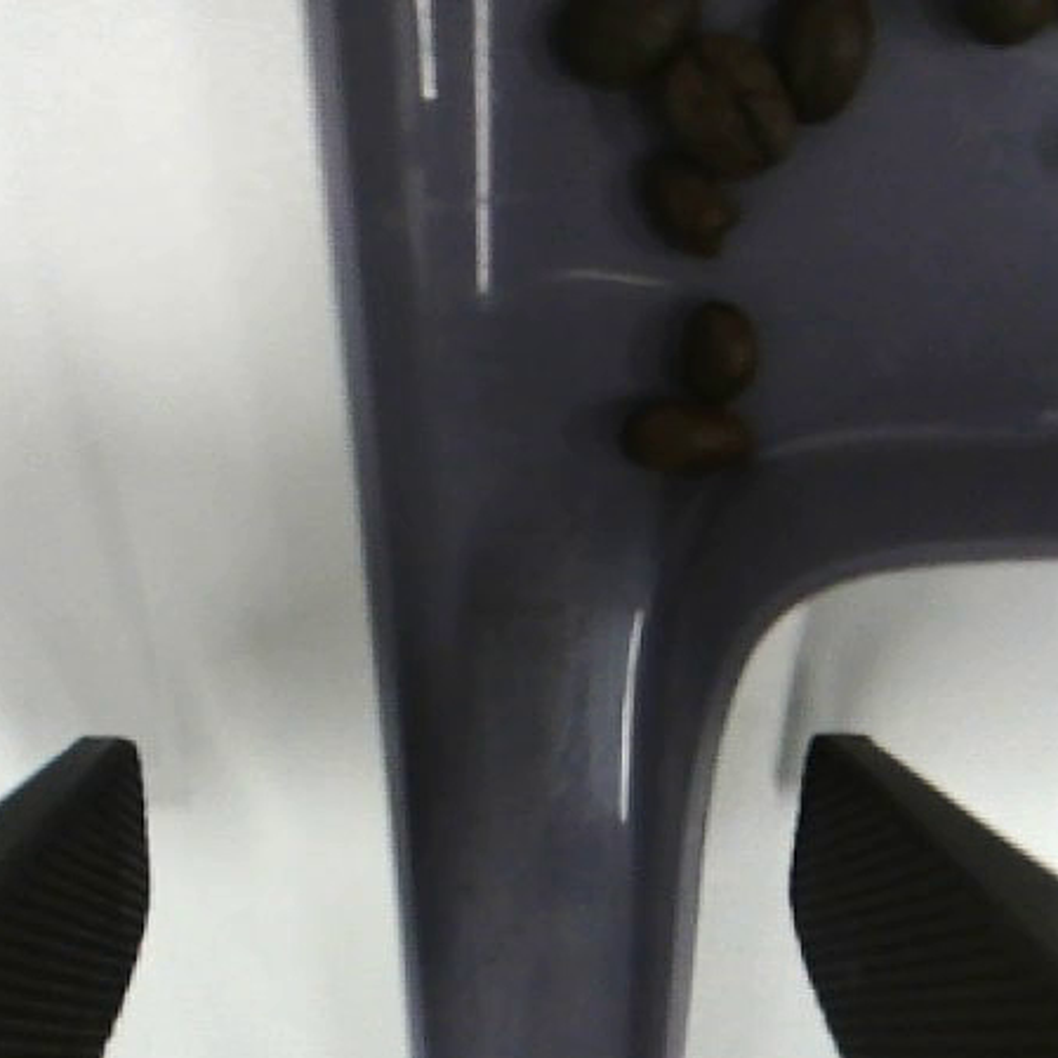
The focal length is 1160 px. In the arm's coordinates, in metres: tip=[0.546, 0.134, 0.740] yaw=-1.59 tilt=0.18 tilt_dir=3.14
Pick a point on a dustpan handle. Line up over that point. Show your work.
Dustpan handle: at (526, 708)
Where the gripper would land: (468, 644)
Gap right in the picture ≈ 0.007 m
Gap up in the picture ≈ -0.010 m
Picture right, in the arm's axes = (cos(yaw), sin(yaw)) = (cos(-1.59), sin(-1.59)) = (-0.019, -1.000)
Picture up, in the arm's axes = (-sin(yaw), cos(yaw)) = (1.000, -0.019)
Move = gap right × picture right + gap up × picture up = 0.007 × (-0.019, -1.000) + (-0.010) × (1.000, -0.019) = (-0.010, -0.007) m
New position = tip + move = (0.546, 0.134) + (-0.010, -0.007) = (0.536, 0.127) m
Length of the move = √((-0.010)² + (-0.007)²) = 0.012 m
Lined up before the move (within 0.02 m)? 0.012 < 0.02, so yes
